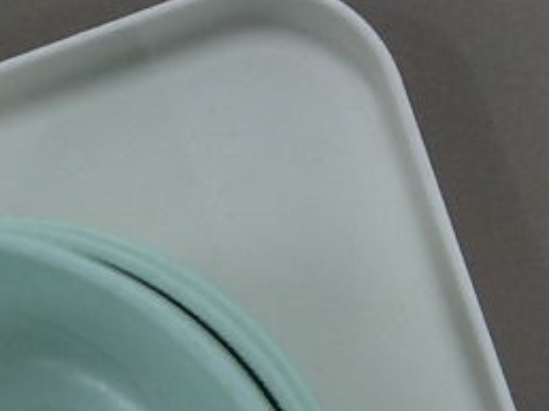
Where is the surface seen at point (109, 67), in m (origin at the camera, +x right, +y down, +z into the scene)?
(-0.040, -0.034, 0.237)

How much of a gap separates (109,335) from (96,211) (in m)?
0.04

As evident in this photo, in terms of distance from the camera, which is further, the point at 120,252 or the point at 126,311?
the point at 120,252

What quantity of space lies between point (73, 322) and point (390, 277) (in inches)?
2.91

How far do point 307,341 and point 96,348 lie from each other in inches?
2.04

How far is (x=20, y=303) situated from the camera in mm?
203

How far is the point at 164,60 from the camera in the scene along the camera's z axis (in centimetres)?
23.6

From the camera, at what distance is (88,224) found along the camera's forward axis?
24.1 centimetres

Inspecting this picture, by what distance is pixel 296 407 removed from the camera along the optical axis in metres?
0.23

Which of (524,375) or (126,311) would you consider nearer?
(126,311)

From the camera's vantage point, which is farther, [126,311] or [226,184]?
[226,184]

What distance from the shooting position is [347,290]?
0.23 meters

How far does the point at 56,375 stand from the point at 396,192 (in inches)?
3.41

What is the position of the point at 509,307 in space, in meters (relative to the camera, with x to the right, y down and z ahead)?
(0.055, 0.024, 0.233)

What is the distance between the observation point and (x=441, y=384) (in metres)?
0.23

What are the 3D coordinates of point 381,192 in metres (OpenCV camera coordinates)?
(0.025, -0.003, 0.232)

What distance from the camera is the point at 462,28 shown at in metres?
0.23

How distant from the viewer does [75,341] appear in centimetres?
20.9

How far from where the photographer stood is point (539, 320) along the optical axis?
0.761 feet

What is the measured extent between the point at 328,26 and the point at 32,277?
0.09 metres
